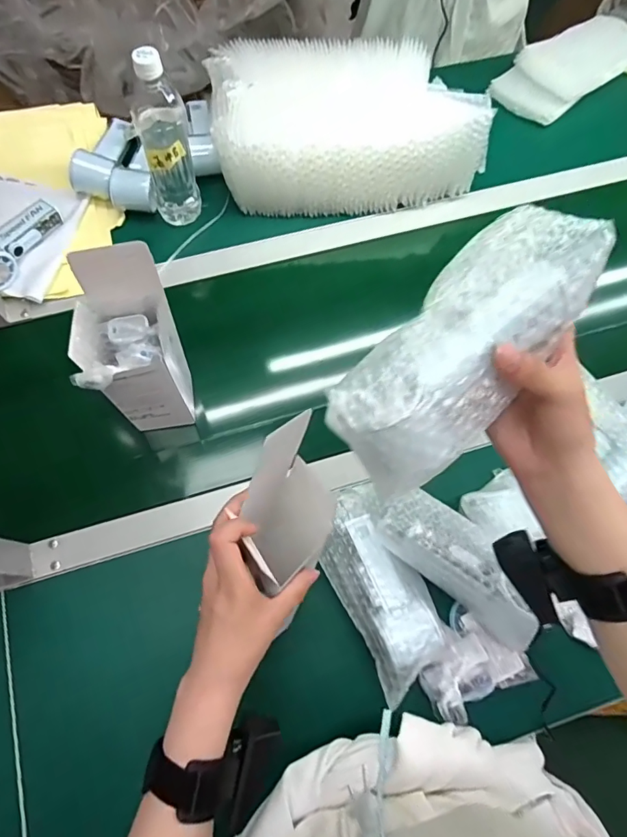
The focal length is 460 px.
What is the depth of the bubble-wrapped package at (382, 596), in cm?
48.3
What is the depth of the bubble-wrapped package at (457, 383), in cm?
27.8
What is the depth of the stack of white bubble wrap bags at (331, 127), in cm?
68.7
